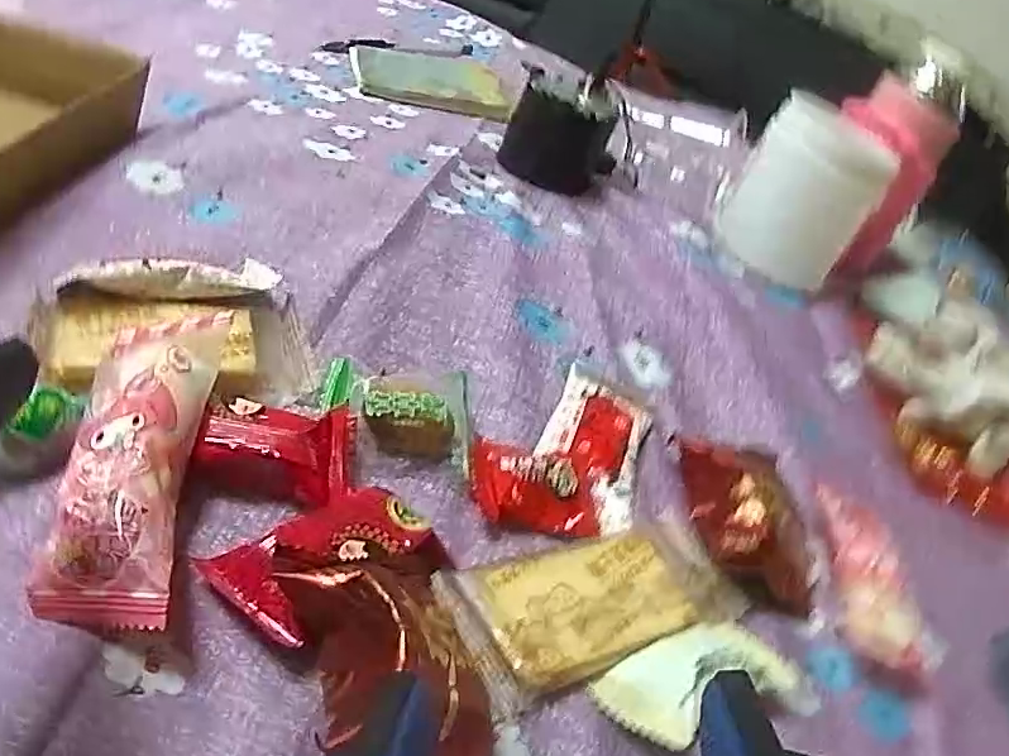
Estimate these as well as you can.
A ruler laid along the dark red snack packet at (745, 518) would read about 2.6 inches.
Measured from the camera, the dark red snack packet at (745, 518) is 10.2 inches away.
